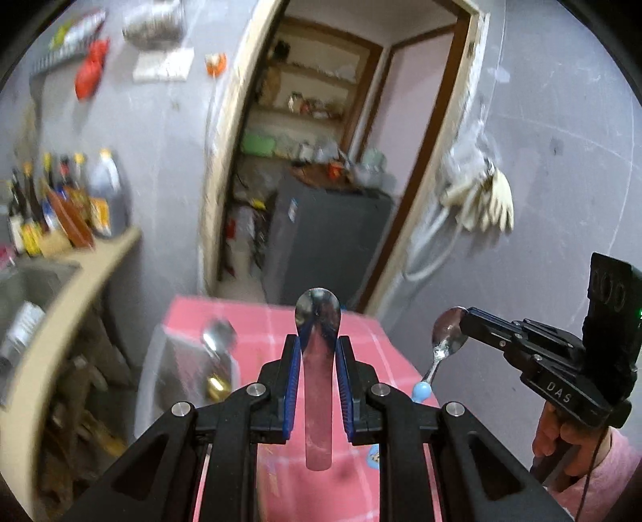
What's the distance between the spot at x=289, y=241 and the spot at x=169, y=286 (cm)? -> The distance separating the spot at x=289, y=241 and the spot at x=169, y=286 is roughly 63.7 centimeters.
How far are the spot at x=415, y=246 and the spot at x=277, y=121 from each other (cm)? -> The distance of the spot at x=415, y=246 from the spot at x=277, y=121 is about 151.8 centimeters.
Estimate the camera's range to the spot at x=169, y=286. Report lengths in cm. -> The spot at x=169, y=286 appears at a camera distance of 75.1 centimeters.
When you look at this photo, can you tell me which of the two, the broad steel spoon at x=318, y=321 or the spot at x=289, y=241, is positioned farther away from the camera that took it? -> Looking at the broad steel spoon at x=318, y=321 and the spot at x=289, y=241, the one further back is the spot at x=289, y=241.
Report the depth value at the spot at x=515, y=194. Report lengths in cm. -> Along the camera's viewing axis, the spot at x=515, y=194 is 54.5 centimeters out.
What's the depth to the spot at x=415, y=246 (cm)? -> The distance from the camera to the spot at x=415, y=246 is 86.9 centimeters.
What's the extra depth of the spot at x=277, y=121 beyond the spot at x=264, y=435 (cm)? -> Along the depth axis, the spot at x=277, y=121 lies beyond the spot at x=264, y=435 by 157.3 centimeters.
